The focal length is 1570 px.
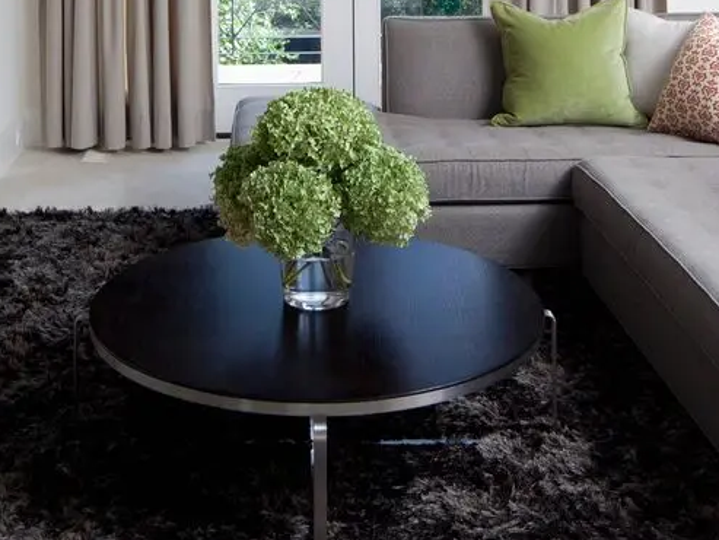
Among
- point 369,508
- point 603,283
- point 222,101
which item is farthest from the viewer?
point 222,101

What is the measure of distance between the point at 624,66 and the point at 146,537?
2789 mm

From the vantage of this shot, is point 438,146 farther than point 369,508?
Yes

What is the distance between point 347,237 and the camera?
3.11 meters

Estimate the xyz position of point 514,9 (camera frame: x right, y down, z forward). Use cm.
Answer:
(50, -85, 509)

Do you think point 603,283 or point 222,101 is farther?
point 222,101

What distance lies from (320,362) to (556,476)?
1.92ft

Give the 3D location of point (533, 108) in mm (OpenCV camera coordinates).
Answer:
(545, -508, 4931)

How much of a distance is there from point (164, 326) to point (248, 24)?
4.08 metres

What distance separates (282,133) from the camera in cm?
303

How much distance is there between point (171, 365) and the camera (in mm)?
2807

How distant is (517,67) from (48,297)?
1673mm

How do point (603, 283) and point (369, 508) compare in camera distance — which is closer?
point (369, 508)

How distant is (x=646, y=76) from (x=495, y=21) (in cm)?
53

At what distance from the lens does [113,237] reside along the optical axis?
202 inches

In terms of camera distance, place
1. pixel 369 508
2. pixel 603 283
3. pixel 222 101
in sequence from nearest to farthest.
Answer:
pixel 369 508
pixel 603 283
pixel 222 101

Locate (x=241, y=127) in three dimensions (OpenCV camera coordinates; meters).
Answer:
(-0.37, -0.44, 4.85)

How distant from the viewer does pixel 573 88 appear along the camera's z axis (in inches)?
194

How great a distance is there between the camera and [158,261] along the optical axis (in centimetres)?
351

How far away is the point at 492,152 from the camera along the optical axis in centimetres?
454

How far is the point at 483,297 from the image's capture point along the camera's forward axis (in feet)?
10.7

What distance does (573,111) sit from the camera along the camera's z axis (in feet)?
16.1

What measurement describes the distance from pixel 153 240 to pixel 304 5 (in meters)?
2.17
